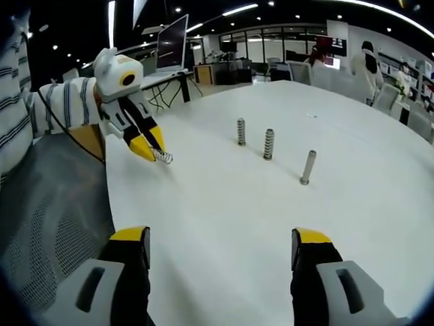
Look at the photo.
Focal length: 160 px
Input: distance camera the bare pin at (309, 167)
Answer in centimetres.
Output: 20.7cm
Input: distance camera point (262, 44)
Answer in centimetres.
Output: 429.9cm
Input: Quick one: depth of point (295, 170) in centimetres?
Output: 25.3cm
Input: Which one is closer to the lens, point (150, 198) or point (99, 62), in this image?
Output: point (99, 62)
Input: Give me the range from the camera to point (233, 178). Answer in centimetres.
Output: 25.7cm
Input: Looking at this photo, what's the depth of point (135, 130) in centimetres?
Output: 22.2cm
